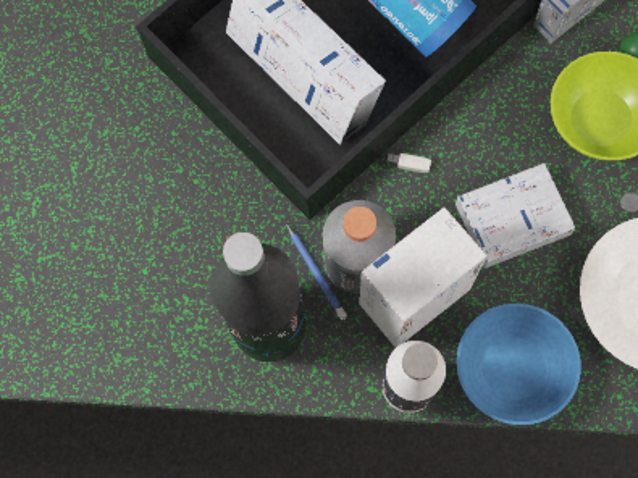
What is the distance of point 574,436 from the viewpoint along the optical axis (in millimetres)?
1870

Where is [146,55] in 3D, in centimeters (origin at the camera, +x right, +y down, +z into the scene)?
(-19.1, -20.2, 119.6)

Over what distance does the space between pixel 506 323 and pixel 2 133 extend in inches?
22.64

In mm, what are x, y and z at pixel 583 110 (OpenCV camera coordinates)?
(279, -135, 1163)

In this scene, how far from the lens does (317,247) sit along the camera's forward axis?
1134 millimetres

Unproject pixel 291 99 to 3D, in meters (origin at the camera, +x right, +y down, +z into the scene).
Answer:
(-0.030, -0.151, 1.175)

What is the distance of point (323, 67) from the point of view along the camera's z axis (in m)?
1.088

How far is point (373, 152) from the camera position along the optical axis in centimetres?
112.6

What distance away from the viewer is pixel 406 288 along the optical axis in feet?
3.197

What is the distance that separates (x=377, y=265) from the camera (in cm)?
98.1

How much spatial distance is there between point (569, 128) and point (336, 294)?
300mm

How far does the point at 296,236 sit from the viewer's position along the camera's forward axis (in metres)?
1.129

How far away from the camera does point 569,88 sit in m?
1.156

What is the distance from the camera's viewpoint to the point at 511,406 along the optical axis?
1077 millimetres
